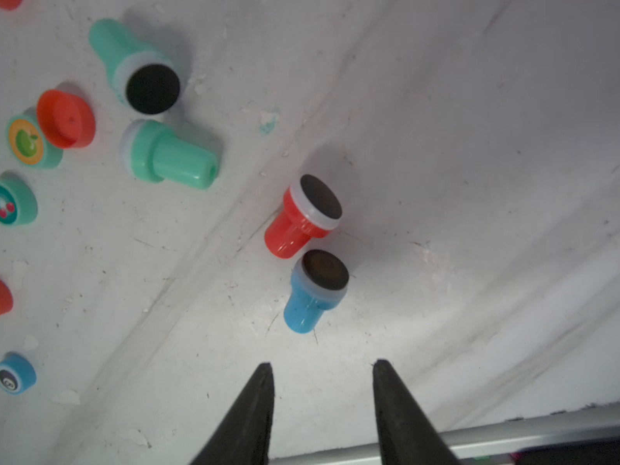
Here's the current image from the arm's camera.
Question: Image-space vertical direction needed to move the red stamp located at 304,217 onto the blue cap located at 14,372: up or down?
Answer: down

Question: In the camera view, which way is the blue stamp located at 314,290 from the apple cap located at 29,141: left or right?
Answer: right

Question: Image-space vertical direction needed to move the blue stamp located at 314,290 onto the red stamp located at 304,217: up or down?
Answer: up

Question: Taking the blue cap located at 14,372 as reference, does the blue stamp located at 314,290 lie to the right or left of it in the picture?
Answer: right

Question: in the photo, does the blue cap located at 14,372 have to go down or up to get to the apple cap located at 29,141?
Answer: up

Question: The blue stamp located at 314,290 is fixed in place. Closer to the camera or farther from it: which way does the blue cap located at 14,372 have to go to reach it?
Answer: closer

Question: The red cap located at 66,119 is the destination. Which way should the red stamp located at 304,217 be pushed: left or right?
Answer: left

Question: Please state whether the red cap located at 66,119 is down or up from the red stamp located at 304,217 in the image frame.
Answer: up

